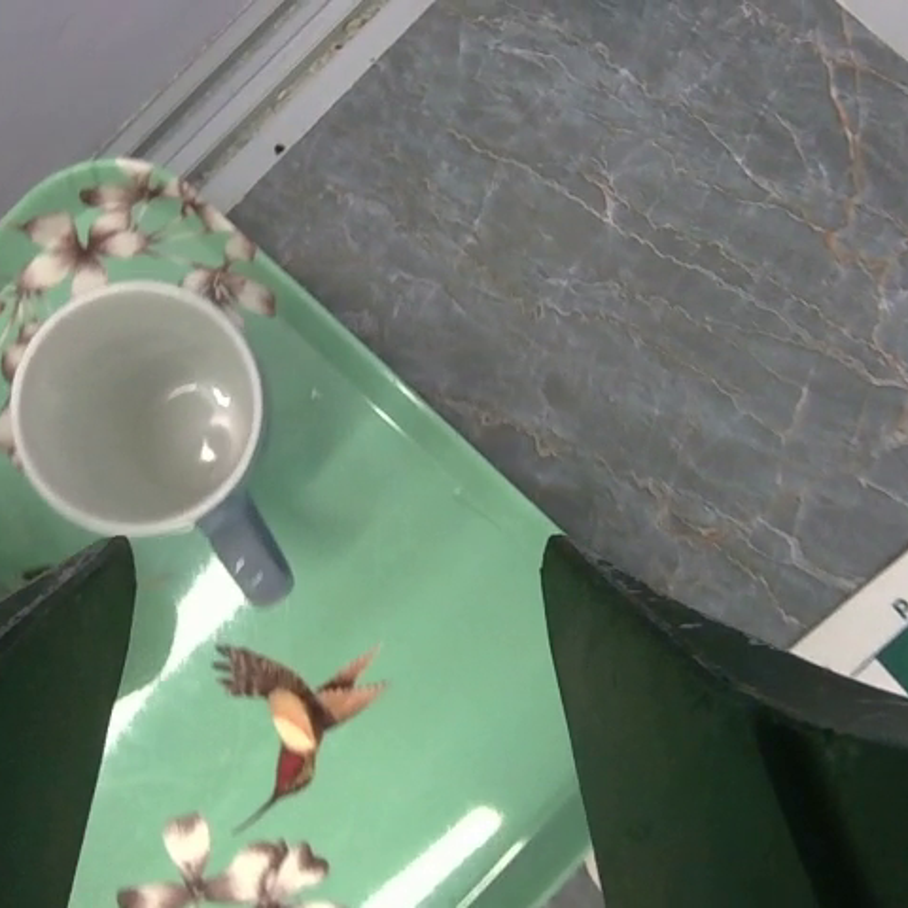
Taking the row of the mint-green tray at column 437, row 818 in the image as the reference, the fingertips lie above it.
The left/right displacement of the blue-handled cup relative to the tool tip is 7 centimeters left.
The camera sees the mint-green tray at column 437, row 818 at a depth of 29 centimeters.
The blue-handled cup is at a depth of 24 centimeters.
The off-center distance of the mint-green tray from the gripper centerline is 3 centimeters right.
